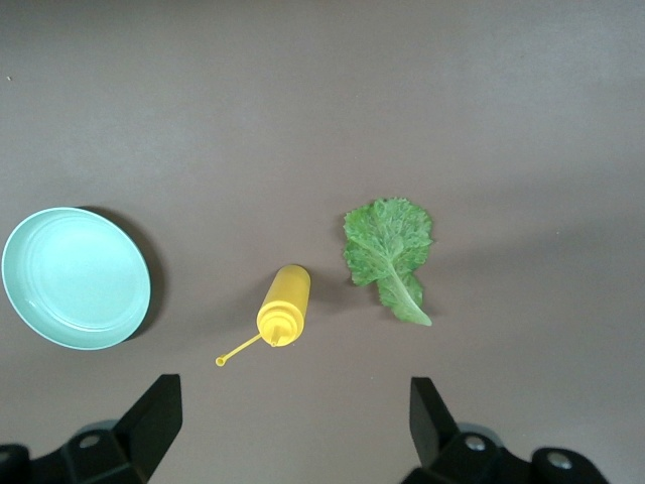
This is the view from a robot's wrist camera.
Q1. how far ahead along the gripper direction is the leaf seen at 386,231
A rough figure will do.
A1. Close to 33 centimeters.

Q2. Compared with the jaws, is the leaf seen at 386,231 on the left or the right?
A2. The answer is right.

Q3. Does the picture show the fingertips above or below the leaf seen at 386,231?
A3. In the picture, the fingertips are below the leaf seen at 386,231.

